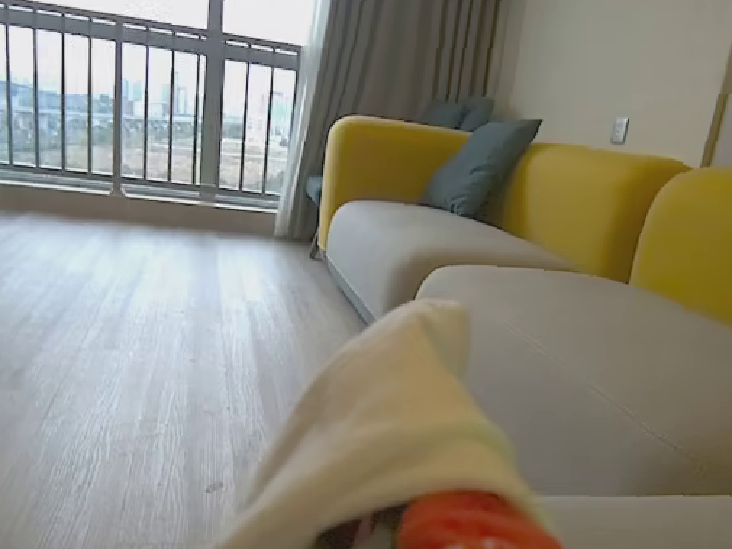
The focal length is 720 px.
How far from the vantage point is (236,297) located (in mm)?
2510

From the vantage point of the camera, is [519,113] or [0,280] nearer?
[0,280]

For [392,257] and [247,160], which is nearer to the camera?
[392,257]

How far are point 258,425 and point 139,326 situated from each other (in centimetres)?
71.1

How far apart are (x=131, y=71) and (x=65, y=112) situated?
387 millimetres

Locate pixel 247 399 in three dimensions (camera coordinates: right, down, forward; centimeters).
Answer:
(-27.2, 29.0, 164.7)

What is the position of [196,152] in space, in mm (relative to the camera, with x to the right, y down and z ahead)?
(-896, -638, 3926)

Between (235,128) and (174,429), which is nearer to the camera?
(174,429)

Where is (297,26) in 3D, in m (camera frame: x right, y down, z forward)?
(-0.351, -1.293, 3.902)

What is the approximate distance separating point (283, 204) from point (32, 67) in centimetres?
138.6

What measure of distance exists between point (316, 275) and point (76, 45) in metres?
1.84

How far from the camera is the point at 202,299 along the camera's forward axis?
7.960 feet

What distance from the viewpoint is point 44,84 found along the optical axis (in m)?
3.72

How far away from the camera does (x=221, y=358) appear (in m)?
1.90

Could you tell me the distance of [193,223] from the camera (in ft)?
12.44

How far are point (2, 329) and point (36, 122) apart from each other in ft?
7.06

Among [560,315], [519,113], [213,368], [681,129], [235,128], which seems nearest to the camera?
[560,315]

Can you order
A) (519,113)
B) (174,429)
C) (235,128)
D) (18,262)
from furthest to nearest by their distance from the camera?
(235,128), (519,113), (18,262), (174,429)

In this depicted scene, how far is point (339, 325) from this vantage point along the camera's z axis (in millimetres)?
2311

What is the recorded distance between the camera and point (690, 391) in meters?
0.93

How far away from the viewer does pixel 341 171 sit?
9.794 ft

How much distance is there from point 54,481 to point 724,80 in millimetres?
1995

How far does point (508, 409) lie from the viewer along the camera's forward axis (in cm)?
115.4
